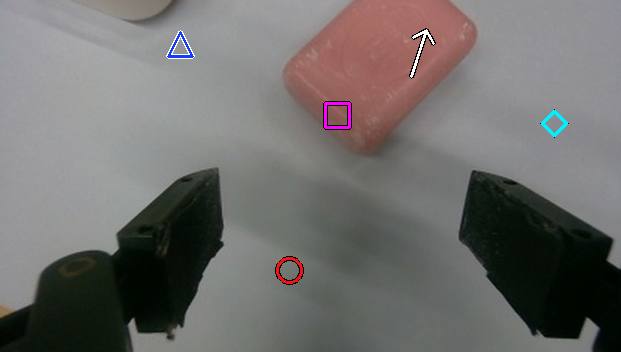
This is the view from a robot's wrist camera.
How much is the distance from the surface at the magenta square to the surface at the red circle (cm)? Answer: 7.5 cm
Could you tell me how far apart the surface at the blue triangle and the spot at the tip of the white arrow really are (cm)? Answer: 12.1 cm
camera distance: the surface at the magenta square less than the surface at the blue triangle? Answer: yep
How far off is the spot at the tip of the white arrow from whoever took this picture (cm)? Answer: 13.4 cm
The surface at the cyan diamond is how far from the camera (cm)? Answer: 16.0 cm
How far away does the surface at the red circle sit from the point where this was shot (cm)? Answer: 15.3 cm
